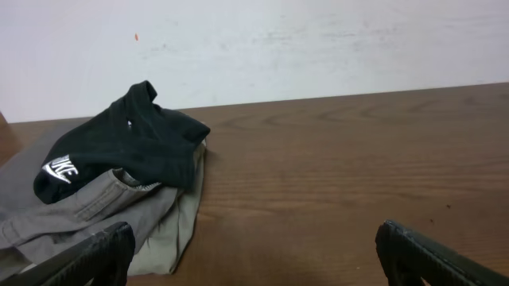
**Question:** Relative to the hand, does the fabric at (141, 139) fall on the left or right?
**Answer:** Left.

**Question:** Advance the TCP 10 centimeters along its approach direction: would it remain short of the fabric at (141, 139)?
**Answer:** Yes.

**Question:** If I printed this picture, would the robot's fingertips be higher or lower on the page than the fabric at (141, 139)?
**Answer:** Lower.

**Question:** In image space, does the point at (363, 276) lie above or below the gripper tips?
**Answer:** Below.

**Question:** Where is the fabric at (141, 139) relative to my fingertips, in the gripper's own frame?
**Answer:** Left: 13.3 centimeters, down: 5.5 centimeters, forward: 19.9 centimeters.

